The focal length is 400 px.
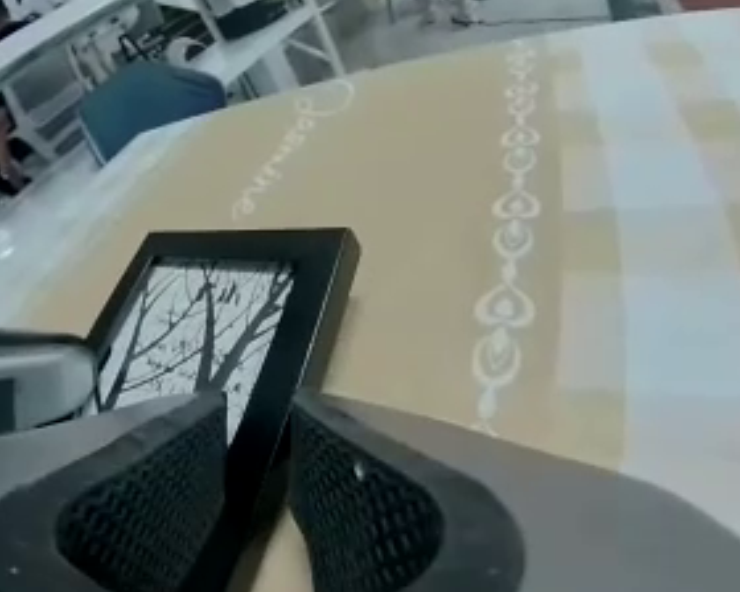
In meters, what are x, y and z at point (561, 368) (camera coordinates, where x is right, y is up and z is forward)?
(0.067, -0.026, 0.144)

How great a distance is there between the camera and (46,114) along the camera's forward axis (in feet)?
4.085

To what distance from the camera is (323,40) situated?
165.0 cm

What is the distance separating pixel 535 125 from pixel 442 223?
87mm

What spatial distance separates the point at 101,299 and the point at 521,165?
0.278 m

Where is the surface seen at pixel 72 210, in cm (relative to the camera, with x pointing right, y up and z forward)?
(-32.8, 8.5, 35.6)

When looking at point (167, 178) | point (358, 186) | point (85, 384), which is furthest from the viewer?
point (167, 178)

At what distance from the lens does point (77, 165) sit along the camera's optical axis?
37.31 inches

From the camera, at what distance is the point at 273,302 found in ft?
0.517

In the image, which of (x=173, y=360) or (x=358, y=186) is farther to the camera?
(x=358, y=186)

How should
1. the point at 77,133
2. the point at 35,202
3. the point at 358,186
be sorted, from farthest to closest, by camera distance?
the point at 77,133, the point at 35,202, the point at 358,186

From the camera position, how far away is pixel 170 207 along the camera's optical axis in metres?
0.290

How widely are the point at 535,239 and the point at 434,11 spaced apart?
307.9 cm

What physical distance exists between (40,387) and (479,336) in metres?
0.161

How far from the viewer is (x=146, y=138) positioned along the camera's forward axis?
41.5cm

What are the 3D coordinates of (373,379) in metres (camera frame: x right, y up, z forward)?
(0.002, -0.033, 0.162)

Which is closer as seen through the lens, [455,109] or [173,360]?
[173,360]

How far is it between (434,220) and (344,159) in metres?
0.089

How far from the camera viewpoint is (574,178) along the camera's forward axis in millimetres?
187

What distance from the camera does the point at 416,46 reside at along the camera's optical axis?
7.721 ft

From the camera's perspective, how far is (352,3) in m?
3.396

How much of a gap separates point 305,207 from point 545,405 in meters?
0.166

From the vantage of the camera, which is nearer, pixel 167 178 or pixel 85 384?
pixel 85 384
